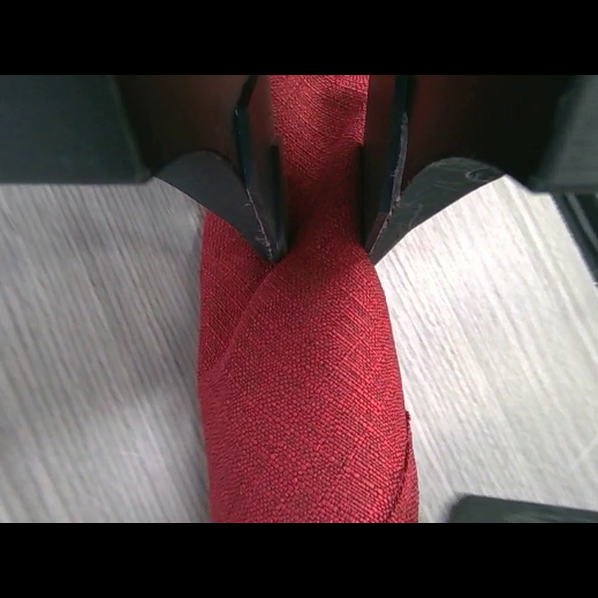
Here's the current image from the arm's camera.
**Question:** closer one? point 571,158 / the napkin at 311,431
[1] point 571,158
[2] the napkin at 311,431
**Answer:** [1] point 571,158

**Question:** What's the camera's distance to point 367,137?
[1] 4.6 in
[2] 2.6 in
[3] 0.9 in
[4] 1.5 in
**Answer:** [1] 4.6 in

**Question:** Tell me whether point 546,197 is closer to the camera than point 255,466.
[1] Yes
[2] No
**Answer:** [2] No

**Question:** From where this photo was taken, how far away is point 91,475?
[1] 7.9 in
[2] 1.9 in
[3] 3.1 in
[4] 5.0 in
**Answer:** [4] 5.0 in

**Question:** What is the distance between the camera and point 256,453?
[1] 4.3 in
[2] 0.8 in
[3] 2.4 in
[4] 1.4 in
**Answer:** [1] 4.3 in

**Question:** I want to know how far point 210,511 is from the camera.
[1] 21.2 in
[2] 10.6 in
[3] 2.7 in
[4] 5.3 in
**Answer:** [4] 5.3 in

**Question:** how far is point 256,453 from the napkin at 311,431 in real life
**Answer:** 0.6 in

